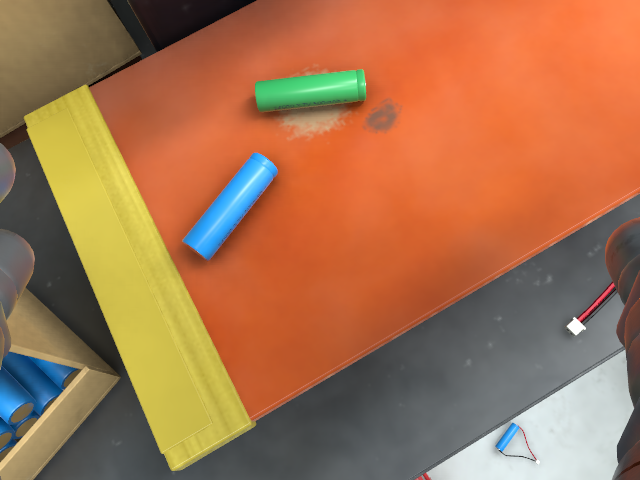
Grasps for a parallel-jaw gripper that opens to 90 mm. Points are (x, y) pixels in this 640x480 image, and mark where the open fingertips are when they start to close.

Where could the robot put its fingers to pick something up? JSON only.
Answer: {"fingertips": [[311, 66], [313, 130]]}

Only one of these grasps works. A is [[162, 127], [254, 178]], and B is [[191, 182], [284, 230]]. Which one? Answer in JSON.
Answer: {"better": "B", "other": "finger_hits_object"}

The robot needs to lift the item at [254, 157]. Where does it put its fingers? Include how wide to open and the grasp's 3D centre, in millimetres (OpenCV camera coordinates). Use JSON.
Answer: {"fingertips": [[202, 189], [266, 232]], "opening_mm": 37, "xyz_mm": [-37, -13, 243]}

